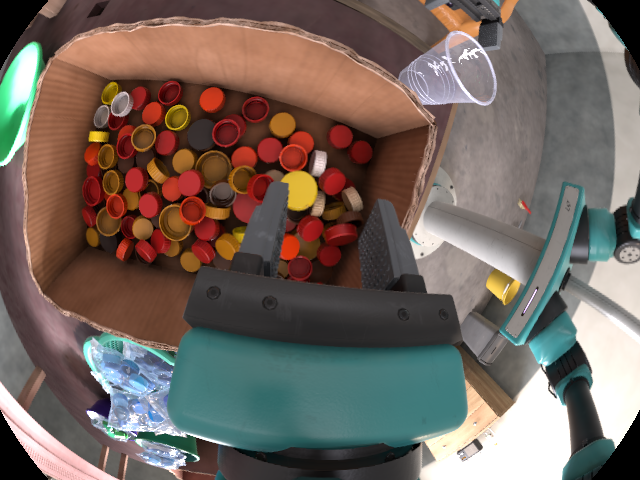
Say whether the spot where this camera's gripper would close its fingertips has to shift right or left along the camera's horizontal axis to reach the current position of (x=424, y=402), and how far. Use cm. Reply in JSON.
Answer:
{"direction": "right", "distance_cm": 2.6}

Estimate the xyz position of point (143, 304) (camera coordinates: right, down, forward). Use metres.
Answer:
(-0.207, 0.076, 0.189)

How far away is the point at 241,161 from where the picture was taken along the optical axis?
0.731 ft

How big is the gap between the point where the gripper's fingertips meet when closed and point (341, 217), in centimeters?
11.7

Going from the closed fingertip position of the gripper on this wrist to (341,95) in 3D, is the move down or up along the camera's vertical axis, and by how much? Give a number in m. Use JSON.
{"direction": "up", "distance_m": 0.127}

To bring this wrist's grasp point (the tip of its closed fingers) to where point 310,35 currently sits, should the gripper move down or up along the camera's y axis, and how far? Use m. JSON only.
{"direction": "up", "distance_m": 0.135}

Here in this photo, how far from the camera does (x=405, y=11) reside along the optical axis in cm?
67.5

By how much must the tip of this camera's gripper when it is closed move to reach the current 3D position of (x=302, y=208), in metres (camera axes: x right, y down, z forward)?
(-0.024, -0.019, 0.104)

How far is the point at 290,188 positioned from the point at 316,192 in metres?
0.028

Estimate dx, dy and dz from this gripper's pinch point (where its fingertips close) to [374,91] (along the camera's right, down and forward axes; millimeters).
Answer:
(44, -116, 28)

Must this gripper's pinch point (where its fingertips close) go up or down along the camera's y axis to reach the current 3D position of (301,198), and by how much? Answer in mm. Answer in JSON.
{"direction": "up", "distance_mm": 29}

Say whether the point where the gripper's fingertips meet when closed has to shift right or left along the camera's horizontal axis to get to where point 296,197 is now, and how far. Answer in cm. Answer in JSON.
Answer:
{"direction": "left", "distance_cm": 3.0}

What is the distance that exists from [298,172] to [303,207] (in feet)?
0.129

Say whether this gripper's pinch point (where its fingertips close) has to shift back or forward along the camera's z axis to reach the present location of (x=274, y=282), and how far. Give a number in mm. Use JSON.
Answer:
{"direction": "back", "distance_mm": 64}

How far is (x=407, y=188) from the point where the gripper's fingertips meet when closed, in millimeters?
100

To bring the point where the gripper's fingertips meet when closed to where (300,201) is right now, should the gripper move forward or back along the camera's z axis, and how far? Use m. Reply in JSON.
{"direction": "forward", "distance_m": 0.099}

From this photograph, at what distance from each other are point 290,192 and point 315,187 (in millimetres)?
27

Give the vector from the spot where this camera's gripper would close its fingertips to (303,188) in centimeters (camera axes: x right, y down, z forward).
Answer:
(-2.2, -4.0, 9.9)

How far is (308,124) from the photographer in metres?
0.237

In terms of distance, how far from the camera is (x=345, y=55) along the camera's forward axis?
12.3cm
